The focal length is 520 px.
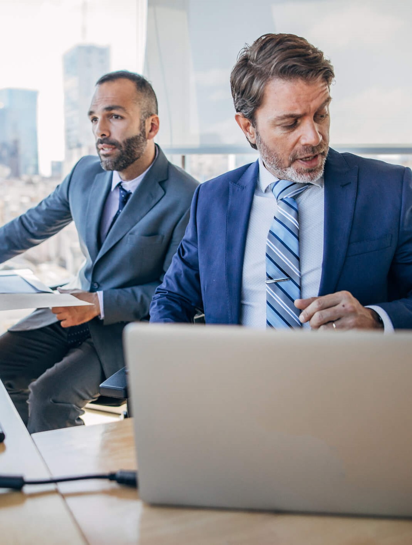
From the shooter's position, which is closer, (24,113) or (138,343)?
(138,343)

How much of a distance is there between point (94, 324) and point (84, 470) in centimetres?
121

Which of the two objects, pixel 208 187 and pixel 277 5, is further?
pixel 277 5

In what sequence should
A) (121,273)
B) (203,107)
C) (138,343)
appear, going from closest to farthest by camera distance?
(138,343) → (121,273) → (203,107)

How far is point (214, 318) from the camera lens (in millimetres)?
1573

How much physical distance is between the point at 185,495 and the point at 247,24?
219 cm

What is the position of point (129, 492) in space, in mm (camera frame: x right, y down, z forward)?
(-112, 322, 767)

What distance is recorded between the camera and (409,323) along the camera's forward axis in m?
1.31

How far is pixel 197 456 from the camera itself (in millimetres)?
648

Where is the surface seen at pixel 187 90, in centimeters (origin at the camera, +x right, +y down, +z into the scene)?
(-9, -89, 257)

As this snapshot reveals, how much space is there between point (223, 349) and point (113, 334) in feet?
4.87

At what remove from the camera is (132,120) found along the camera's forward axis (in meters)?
2.20

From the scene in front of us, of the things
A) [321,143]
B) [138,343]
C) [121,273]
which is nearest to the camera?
[138,343]

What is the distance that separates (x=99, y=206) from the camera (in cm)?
220

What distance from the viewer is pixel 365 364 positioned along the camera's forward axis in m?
0.58

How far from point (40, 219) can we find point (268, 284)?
4.37 ft

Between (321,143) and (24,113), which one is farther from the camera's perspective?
(24,113)

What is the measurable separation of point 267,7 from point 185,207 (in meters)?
1.00

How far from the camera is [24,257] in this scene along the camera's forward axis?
312 cm

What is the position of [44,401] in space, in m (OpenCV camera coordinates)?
(-0.56, 0.45, 1.83)

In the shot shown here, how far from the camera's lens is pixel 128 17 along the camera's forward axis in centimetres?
274

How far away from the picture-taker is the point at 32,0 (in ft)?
8.90

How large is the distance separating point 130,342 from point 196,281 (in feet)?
3.52
